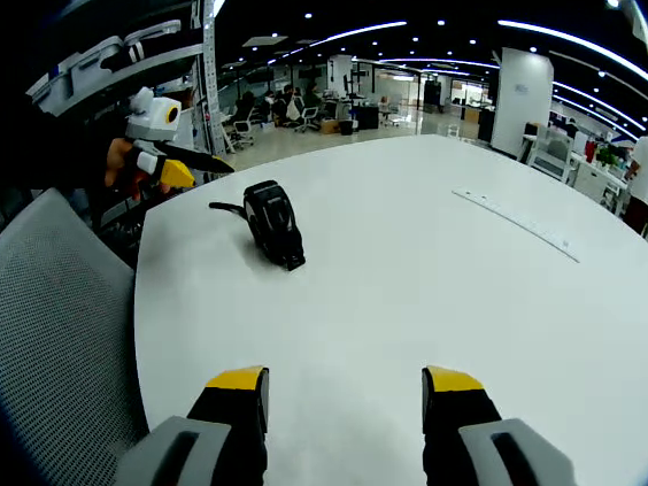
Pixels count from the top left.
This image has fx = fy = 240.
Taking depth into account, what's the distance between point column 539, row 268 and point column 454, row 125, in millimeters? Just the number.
5744

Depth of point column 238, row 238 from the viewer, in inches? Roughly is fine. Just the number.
14

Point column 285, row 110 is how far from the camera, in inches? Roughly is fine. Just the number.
200

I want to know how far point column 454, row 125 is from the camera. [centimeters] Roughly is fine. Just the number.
455

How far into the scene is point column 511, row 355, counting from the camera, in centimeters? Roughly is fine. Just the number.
16

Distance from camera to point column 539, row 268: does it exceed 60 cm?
Nope

